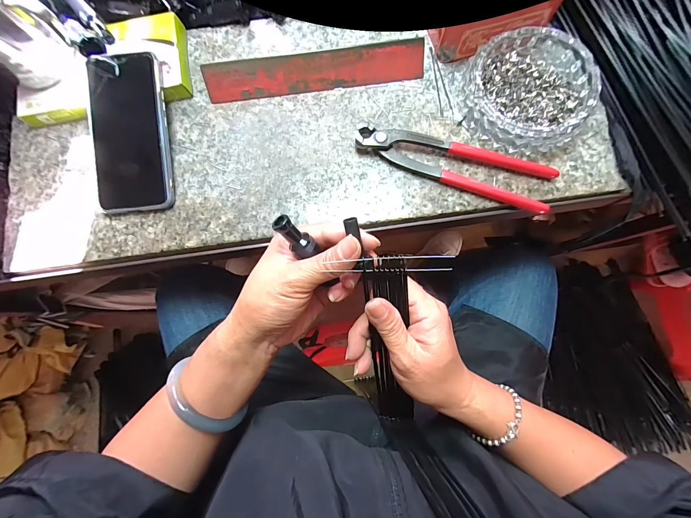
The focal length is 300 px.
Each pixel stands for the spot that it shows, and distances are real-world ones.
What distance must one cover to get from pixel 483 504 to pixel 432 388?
78 mm

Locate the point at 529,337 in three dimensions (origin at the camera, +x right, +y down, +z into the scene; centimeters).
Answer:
(24.6, 10.5, 40.0)

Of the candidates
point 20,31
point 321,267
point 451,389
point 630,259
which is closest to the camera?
point 321,267

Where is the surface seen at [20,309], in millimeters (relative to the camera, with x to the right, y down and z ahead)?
(-613, 96, 565)

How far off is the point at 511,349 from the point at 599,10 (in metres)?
0.387

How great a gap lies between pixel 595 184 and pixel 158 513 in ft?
1.579

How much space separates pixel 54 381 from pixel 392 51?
136.9cm

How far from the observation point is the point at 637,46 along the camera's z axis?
0.294 meters

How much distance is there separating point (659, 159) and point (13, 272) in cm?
65.3

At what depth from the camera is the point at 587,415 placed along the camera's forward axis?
0.966 metres

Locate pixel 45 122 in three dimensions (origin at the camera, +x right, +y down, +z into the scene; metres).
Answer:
(-0.326, -0.149, 0.326)

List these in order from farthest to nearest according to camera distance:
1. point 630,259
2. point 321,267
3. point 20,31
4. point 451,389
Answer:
point 630,259 > point 20,31 > point 451,389 > point 321,267

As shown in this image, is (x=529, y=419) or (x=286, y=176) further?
(x=286, y=176)

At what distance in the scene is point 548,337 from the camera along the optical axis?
0.417 metres

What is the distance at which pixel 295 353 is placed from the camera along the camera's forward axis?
446 mm

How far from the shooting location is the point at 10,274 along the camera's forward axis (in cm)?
31.7

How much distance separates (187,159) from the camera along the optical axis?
1.046ft

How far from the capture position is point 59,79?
1.062 ft

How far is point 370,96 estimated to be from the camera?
0.323m

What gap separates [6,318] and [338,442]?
3.961 feet

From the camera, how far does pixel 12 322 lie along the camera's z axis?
2.967ft

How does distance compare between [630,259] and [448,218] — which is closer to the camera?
[448,218]
